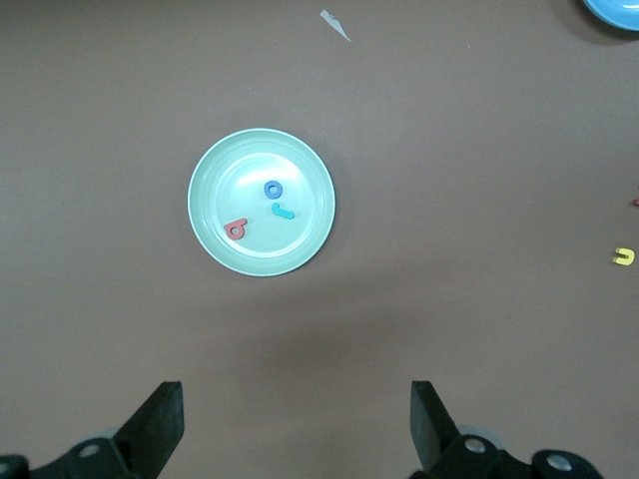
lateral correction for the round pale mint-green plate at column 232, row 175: left
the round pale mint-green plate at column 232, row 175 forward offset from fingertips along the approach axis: 37.8 centimeters
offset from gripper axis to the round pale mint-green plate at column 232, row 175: 11.4 centimeters left; 12.4 centimeters up
